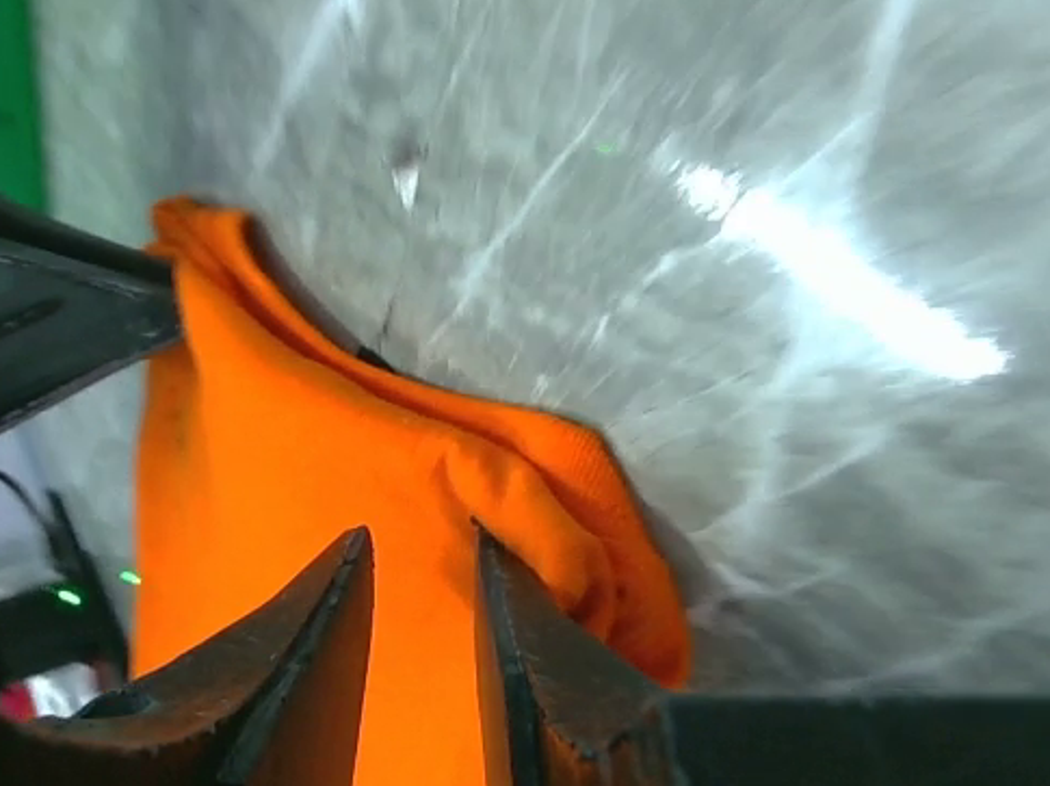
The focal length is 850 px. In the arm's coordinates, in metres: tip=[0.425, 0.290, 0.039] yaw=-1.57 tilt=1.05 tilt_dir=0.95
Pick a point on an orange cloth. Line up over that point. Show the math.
Orange cloth: pixel (284, 444)
Where the gripper would land: (518, 518)
Offset right in the picture ≈ -0.067 m
Offset up in the picture ≈ -0.001 m
Picture right, in the arm's axes = (cos(yaw), sin(yaw)) = (cos(-1.57), sin(-1.57)) = (0.001, -1.000)
Picture up, in the arm's axes = (-sin(yaw), cos(yaw)) = (1.000, 0.001)
Move = offset right × picture right + offset up × picture up = -0.067 × (0.001, -1.000) + (-0.001) × (1.000, 0.001) = (-0.001, 0.067) m
New position = tip + move = (0.425, 0.290) + (-0.001, 0.067) = (0.424, 0.357) m
Distance to move = √((-0.001)² + 0.067²) = 0.067 m
Lined up before moving (within 0.02 m)? 0.067 ≥ 0.02, so no
